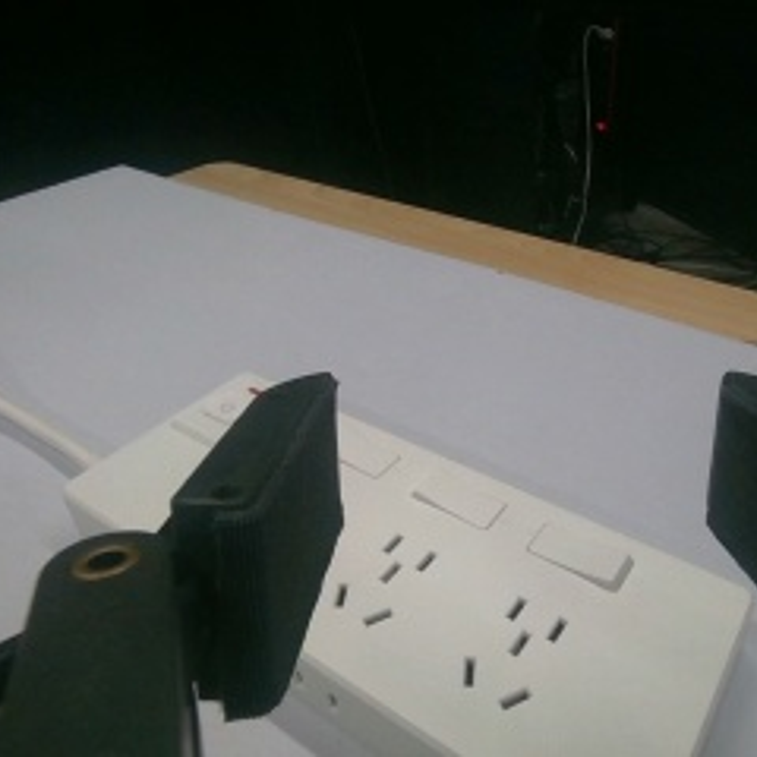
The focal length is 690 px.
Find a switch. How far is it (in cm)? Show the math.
Position in the image: (591, 559)
Edges: (540, 532), (625, 575)
Size in pixels = sqrt((625 - 540)^2 + (575 - 532)^2) = 95 px
Real size: about 2.8 cm
Depth = focal length * real size / size in pixels = 690 * 2.8 / 95 = 20.3 cm
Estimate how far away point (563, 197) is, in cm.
198.6
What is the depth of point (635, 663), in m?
0.177
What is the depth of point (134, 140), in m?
1.010
